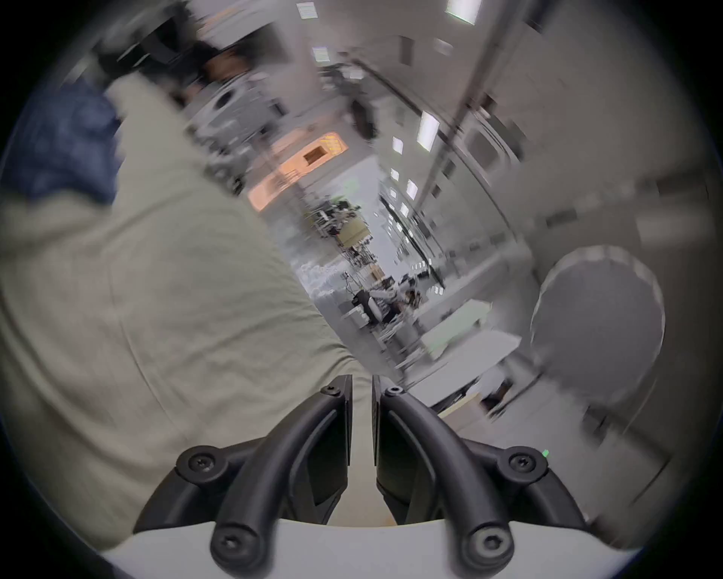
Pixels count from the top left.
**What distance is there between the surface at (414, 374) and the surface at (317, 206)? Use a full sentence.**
Taking depth into account, the surface at (414, 374) and the surface at (317, 206) are 18.4 feet apart.

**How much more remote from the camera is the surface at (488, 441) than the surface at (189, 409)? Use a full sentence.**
The surface at (488, 441) is more remote from the camera than the surface at (189, 409) by 1.3 feet.

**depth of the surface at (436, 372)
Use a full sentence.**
The estimated depth of the surface at (436, 372) from the camera is 10.5 feet.

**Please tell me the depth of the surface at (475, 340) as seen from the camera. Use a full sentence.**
The range from the camera to the surface at (475, 340) is 10.6 feet.

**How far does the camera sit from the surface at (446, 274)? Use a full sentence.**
Relative to the camera, the surface at (446, 274) sits at a depth of 23.4 feet.

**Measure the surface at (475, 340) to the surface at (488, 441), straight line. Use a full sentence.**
The surface at (475, 340) and the surface at (488, 441) are 9.8 feet apart.

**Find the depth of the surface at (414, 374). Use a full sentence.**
From where the picture was taken, the surface at (414, 374) is about 12.2 feet away.

